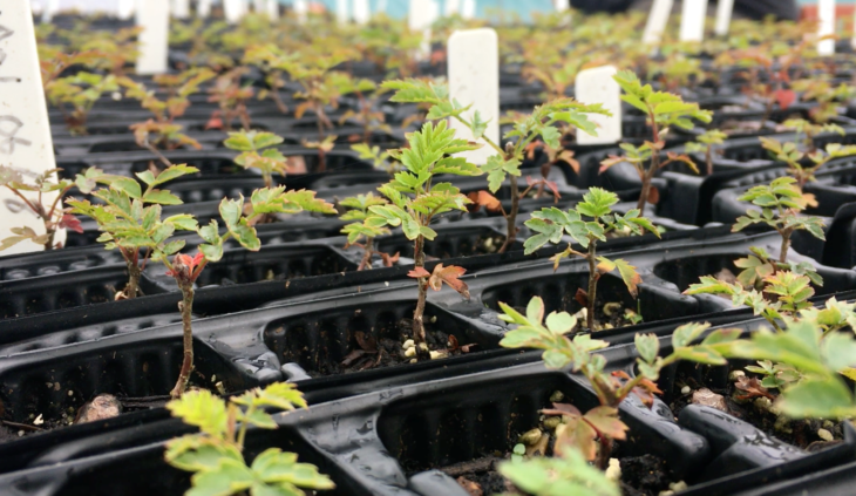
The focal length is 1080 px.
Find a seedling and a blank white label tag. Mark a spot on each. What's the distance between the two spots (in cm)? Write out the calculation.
Seedling: pixel (596, 365), depth ≈ 19.2 cm
Blank white label tag: pixel (476, 83), depth ≈ 36.4 cm
Difference in the image plane ≈ 7.7 cm
Depth difference = 36.4 − 19.2 = 17.2 cm
Straight-line distance = √(difference in the image plane² + depth difference²) = √(7.7² + 17.2²) = 18.8 cm
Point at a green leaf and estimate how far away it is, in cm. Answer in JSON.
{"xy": [201, 410], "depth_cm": 17.7}
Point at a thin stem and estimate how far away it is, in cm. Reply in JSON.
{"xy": [185, 339], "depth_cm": 23.2}
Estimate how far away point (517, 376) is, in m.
0.227
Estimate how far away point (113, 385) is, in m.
0.251
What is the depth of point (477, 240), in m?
0.339
